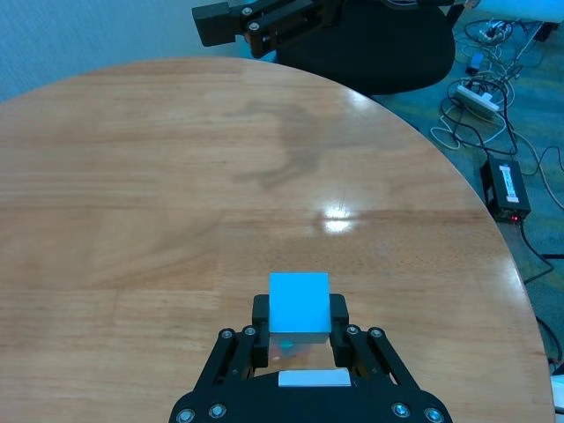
foreground pick, the top blue block at pixel <299, 305> vs the spot at pixel <326, 219> ... The top blue block at pixel <299, 305>.
camera range to the spot at pixel <165, 341> ... 24.7cm.
estimated depth of the spot at pixel <447, 287> ... 26.7cm.
depth at the spot at pixel <473, 302> ... 26.1cm.
the spot at pixel <144, 30> depth value ... 67.1cm.
viewer distance to the spot at pixel <133, 277> ... 27.4cm.
depth to the spot at pixel <300, 262> ... 28.0cm.
